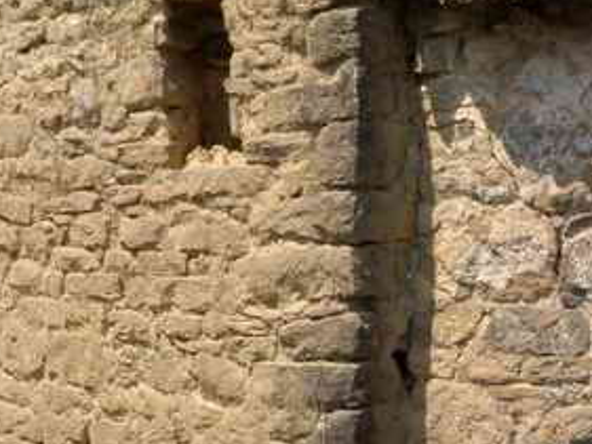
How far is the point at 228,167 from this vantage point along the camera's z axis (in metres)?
5.86

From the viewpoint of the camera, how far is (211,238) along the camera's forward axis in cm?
592

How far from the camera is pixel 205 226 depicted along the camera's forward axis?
5.95 m

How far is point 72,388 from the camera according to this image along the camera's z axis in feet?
22.1

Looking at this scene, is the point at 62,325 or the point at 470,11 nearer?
the point at 470,11

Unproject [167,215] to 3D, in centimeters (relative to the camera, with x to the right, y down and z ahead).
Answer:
(-54, -3, 616)

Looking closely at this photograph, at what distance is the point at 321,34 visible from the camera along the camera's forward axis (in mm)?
5497

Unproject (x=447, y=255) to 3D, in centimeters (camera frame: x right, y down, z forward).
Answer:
(59, 13, 546)

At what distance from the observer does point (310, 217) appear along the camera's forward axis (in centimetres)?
547

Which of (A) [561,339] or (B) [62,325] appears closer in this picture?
(A) [561,339]

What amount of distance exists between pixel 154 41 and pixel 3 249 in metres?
1.63

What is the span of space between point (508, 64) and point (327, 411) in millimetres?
1491

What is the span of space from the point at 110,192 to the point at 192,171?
0.60 metres

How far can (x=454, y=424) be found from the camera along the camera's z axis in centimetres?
540

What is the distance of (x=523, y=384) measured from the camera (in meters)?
5.27

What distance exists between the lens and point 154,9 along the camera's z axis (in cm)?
622

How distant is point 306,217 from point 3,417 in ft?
8.16

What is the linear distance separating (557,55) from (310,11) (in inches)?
38.3

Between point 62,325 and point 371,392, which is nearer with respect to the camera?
point 371,392

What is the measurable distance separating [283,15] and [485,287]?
134cm

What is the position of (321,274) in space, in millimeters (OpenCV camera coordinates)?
(100, 201, 5431)
